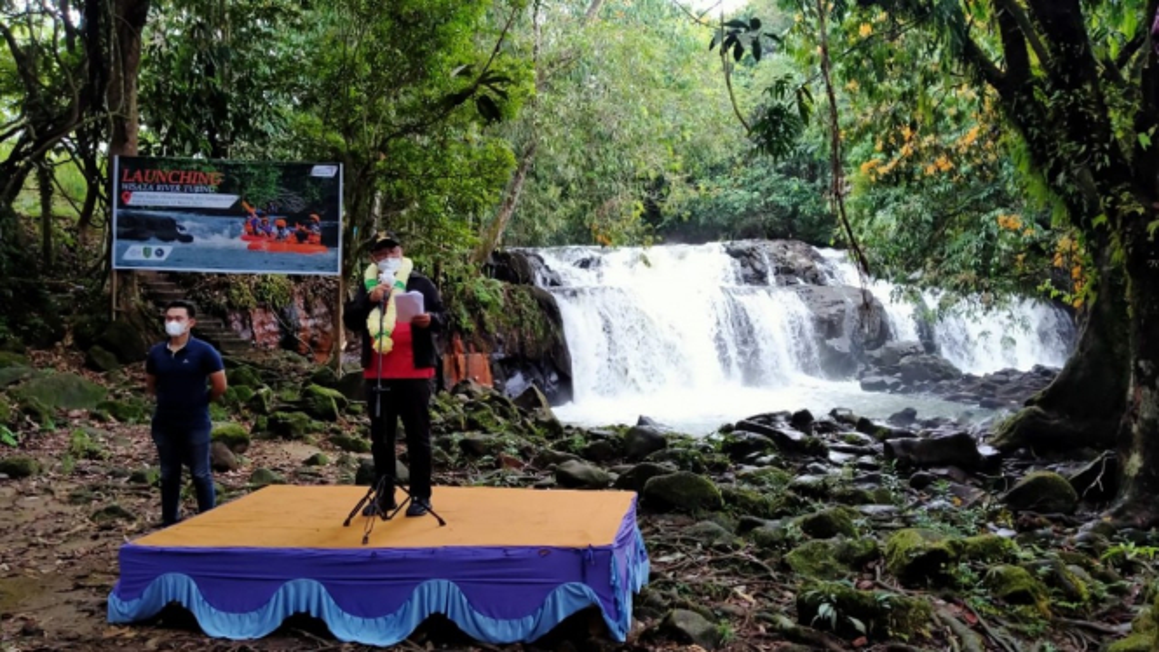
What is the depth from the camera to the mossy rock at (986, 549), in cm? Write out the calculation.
Edges: (957, 549), (1015, 546)
Actual span parallel to the image plane ≈ 37.2 cm
Apparent span = √((1015 - 957)² + (549 - 546)²) = 58 px
Focal length ≈ 890 px
Distance from the camera = focal length · actual span / apparent span = 890 · 37.2 / 58 = 570.8 cm
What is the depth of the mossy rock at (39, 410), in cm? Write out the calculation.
Edges: (18, 399), (55, 422)
Actual span parallel to the image plane ≈ 40.5 cm
Apparent span = √((55 - 18)² + (422 - 399)²) = 44 px
Distance from the camera = focal length · actual span / apparent span = 890 · 40.5 / 44 = 819.2 cm
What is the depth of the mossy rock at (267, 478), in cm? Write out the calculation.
Edges: (249, 481), (284, 477)
Actual span parallel to the image plane ≈ 27.9 cm
Apparent span = √((284 - 249)² + (481 - 477)²) = 35 px
Distance from the camera = focal length · actual span / apparent span = 890 · 27.9 / 35 = 709.5 cm
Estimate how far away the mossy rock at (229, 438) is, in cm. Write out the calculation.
Edges: (211, 438), (250, 438)
Actual span parallel to the image plane ≈ 36.4 cm
Apparent span = 250 - 211 = 39 px
Distance from the camera = focal length · actual span / apparent span = 890 · 36.4 / 39 = 830.7 cm
